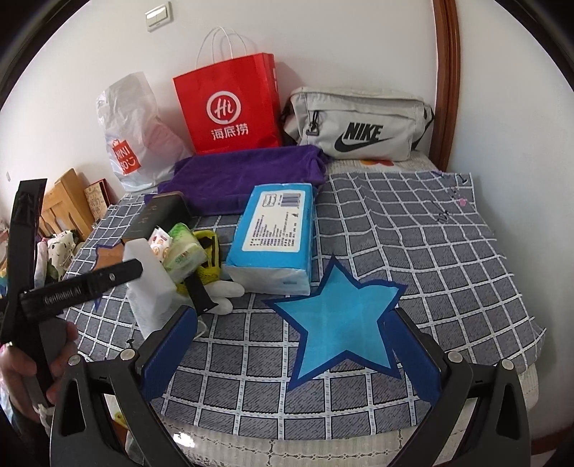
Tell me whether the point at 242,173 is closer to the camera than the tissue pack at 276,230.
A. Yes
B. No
B
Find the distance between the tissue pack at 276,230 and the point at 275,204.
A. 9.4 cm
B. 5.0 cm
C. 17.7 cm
B
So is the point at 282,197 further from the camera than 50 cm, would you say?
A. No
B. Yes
A
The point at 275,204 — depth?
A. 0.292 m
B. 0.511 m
A
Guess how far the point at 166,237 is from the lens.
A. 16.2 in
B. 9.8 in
B
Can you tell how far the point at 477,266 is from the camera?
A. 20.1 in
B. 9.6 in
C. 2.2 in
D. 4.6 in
B
